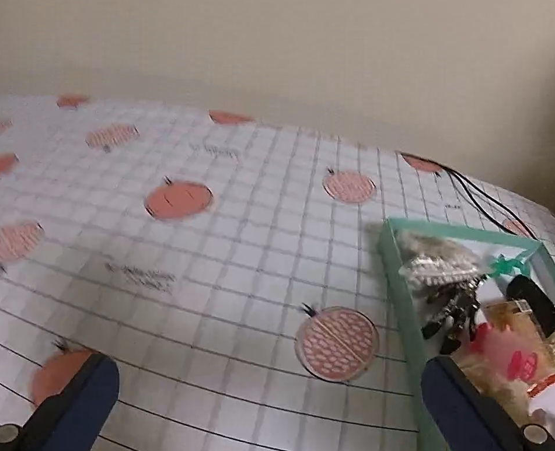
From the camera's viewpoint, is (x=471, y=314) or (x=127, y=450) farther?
(x=471, y=314)

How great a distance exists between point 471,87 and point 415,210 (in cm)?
24.8

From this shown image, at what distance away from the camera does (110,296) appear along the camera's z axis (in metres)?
0.268

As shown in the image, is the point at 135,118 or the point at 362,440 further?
the point at 135,118

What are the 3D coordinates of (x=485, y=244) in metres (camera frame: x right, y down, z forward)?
(0.240, 0.017, 0.365)

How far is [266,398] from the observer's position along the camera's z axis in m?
0.227

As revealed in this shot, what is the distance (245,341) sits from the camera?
25.8 cm

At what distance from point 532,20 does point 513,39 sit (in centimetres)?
5.1

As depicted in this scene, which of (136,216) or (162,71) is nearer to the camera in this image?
(136,216)

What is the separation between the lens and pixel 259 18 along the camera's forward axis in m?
0.477

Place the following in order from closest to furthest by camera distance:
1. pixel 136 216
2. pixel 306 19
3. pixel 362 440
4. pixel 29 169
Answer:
pixel 362 440, pixel 136 216, pixel 29 169, pixel 306 19

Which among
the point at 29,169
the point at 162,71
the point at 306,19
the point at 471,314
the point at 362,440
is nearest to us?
the point at 362,440

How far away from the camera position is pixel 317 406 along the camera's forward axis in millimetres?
226

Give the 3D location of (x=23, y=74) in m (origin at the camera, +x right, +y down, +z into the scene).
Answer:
(-0.536, -0.337, 0.577)

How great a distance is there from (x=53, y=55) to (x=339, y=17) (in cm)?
53.5

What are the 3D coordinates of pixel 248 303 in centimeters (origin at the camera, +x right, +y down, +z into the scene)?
(-2.3, 6.3, 28.5)

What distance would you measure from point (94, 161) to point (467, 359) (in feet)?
1.487

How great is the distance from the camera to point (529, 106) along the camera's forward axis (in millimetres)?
458

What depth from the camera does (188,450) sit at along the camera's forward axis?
0.190 meters

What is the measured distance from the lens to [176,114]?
0.512 metres

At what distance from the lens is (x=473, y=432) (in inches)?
2.69

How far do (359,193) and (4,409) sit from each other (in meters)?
0.418

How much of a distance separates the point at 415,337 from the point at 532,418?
0.390ft
